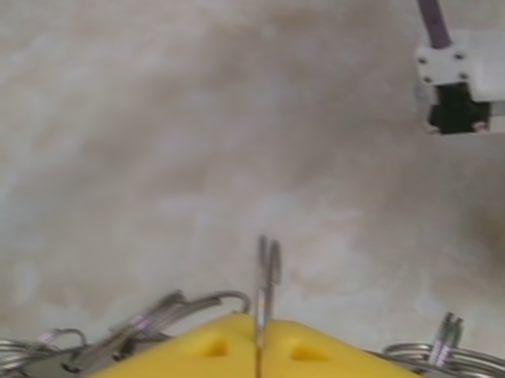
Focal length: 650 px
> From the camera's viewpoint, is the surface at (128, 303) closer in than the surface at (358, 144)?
Yep
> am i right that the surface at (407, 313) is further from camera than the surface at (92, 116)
Nope
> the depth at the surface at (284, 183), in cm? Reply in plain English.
Its depth is about 37.4 centimetres.
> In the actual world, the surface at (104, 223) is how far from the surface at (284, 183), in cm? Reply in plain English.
The distance is about 10.4 centimetres.
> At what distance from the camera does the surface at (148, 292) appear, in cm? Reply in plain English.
I'd say 33.7 centimetres.
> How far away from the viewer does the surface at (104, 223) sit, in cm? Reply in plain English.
36.6 centimetres.
